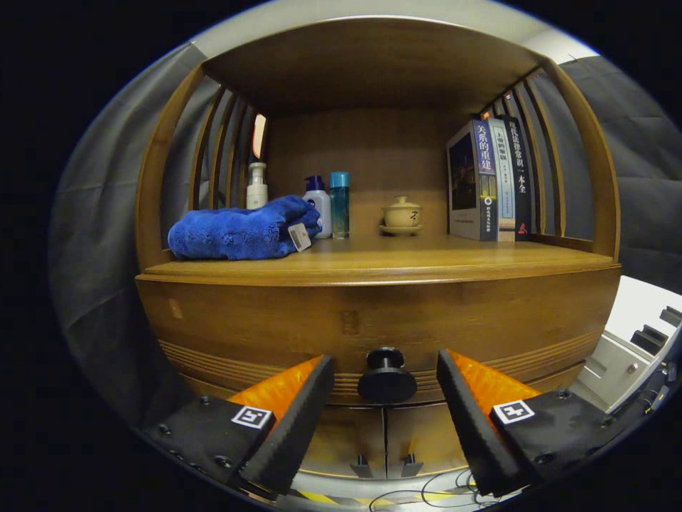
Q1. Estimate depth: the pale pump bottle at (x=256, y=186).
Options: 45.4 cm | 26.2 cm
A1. 45.4 cm

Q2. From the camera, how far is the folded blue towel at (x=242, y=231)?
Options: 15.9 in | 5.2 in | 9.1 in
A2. 9.1 in

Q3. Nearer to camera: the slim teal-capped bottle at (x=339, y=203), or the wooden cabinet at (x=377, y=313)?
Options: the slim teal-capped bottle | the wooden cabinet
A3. the wooden cabinet

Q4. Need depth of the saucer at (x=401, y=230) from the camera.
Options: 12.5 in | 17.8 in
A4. 17.8 in

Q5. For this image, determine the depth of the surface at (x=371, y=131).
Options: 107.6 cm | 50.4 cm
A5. 50.4 cm

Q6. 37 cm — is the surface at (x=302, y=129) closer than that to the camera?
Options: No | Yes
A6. No

